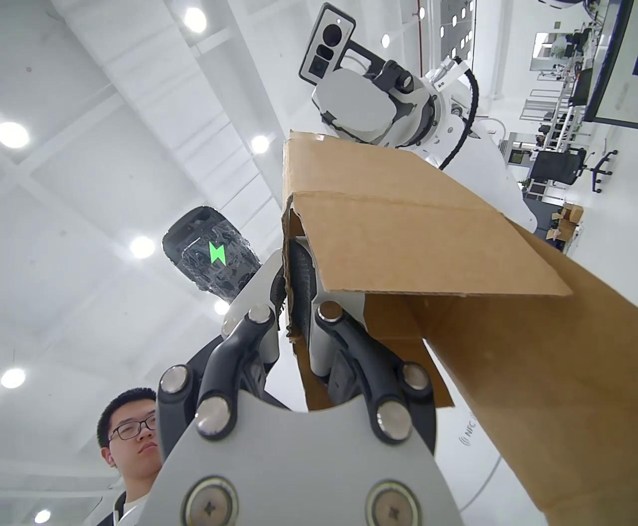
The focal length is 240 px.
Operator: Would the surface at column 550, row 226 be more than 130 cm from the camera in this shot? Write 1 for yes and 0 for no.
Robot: 1
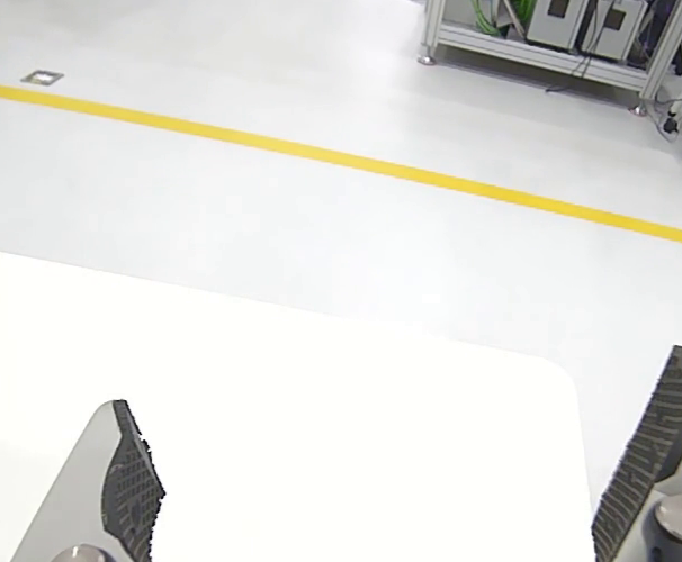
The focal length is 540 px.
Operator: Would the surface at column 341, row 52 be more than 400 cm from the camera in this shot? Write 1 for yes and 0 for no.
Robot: 0
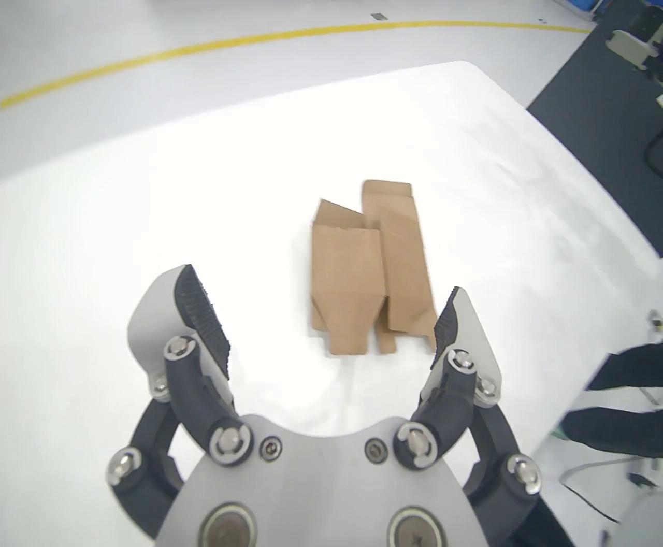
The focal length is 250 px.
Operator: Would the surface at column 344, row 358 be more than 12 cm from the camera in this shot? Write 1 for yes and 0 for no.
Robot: 1
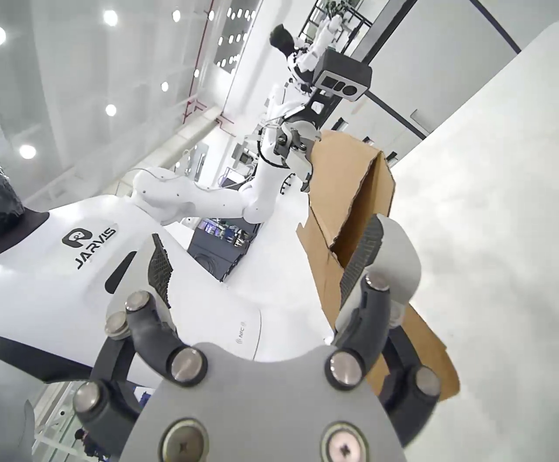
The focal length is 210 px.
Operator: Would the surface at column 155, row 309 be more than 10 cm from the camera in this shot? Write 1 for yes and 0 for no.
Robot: 0
